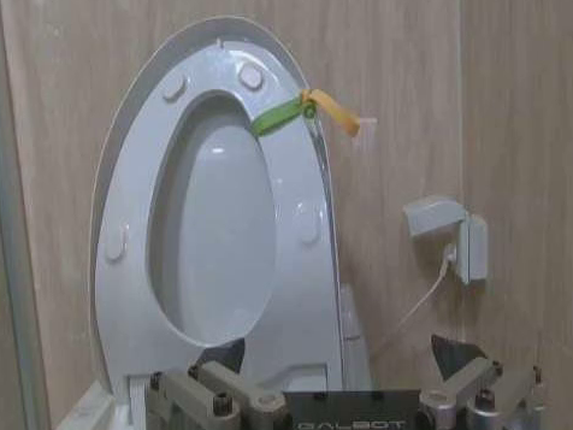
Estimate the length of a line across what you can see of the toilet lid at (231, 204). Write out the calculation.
Actual span ≈ 37.0 cm
Endpoints: (93, 211), (330, 200)
Span in the image = sqrt((330 - 93)^2 + (211 - 200)^2) = 237 px
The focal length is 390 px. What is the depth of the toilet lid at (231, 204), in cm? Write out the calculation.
Depth = focal length * actual span / span in the image = 390 * 37.0 / 237 = 60.9 cm
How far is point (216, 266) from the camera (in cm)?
64.7
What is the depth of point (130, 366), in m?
0.60
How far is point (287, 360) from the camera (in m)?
0.59
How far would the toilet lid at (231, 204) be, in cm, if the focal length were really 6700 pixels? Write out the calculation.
Depth = focal length * actual span / span in the image = 6700 * 37.0 / 237 = 1046.0 cm
